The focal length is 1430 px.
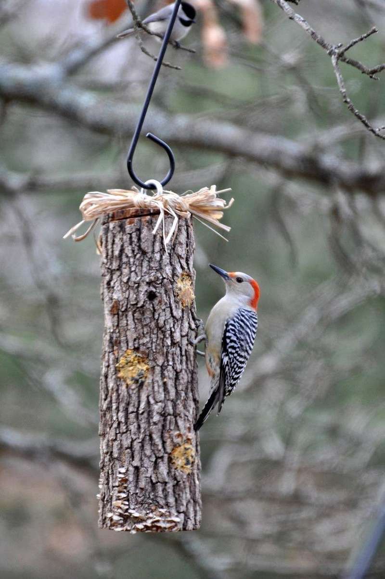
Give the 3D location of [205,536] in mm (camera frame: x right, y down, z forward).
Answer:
(161, 2999, 17328)

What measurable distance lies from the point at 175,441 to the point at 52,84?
5.87m

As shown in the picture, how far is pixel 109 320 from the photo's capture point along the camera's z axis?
606 centimetres

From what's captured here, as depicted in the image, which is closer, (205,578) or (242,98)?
(205,578)

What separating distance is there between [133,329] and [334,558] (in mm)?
12373

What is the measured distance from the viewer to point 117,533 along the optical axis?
26.0 meters

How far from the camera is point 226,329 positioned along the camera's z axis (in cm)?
789

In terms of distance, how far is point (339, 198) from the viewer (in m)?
10.9

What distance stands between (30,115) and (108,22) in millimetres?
2499

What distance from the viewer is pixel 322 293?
48.2 ft

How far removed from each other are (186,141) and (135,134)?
5534 mm

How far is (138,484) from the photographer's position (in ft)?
18.7

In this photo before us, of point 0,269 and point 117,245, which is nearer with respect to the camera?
point 117,245

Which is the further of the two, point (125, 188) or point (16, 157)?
point (16, 157)

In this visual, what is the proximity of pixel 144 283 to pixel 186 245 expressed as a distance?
34 cm

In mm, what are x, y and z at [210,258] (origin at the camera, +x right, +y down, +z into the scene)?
(182, -317, 14375)

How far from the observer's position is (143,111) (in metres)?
5.58

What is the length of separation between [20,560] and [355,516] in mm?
11024

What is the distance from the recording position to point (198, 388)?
6145 millimetres

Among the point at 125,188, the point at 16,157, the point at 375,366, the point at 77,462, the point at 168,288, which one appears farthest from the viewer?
the point at 16,157

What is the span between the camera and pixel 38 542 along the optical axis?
2480cm

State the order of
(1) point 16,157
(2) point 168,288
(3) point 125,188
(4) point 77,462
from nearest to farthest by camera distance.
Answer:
1. (2) point 168,288
2. (3) point 125,188
3. (4) point 77,462
4. (1) point 16,157

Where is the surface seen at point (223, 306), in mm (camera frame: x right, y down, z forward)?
(175, 94, 8047)
